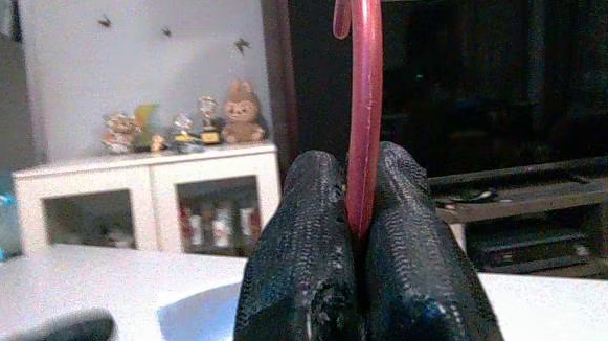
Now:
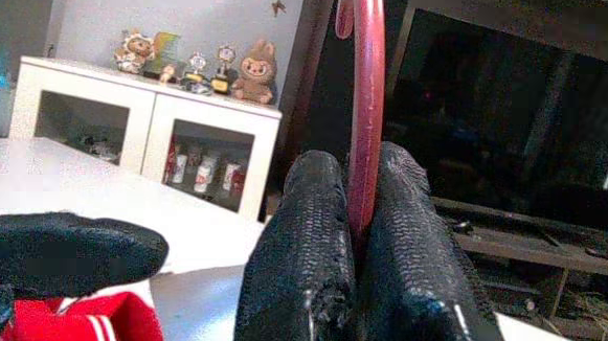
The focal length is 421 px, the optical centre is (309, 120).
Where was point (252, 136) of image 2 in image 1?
[254, 176]
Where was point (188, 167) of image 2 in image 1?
[206, 225]
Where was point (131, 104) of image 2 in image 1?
[128, 184]
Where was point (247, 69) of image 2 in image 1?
[231, 113]
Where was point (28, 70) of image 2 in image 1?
[23, 184]
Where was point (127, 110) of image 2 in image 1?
[126, 191]
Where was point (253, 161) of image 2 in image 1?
[262, 200]
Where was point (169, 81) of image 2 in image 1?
[160, 149]
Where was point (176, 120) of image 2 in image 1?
[177, 185]
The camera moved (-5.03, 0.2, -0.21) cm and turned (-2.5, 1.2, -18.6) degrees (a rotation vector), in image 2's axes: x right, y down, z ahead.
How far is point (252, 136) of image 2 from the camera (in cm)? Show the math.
In image 1: (254, 176)
Lens distortion: small
Corrected for the turn = (254, 176) rotated by (2.5, -1.2, 18.6) degrees = (233, 136)
Parallax in x = 233 − 252 = -19 px
Pixels from centre = 233 − 309 = -76 px
Depth = (focal length × move right − pixels from centre × move ahead) / parallax = (421 × (-5.03) − (-76) × (-0.21)) / (-19) = (-2117.63 − 15.96) / (-19) = -2133.59 / (-19) = 112.3 cm
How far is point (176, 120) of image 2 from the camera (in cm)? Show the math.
In image 1: (177, 185)
Lens distortion: small
Corrected for the turn = (177, 185) rotated by (2.5, -1.2, 18.6) degrees = (157, 120)
Parallax in x = 157 − 176 = -19 px
Pixels from centre = 157 − 309 = -152 px
Depth = (focal length × move right − pixels from centre × move ahead) / parallax = (421 × (-5.03) − (-152) × (-0.21)) / (-19) = (-2117.63 − 31.92) / (-19) = -2149.55 / (-19) = 113.1 cm
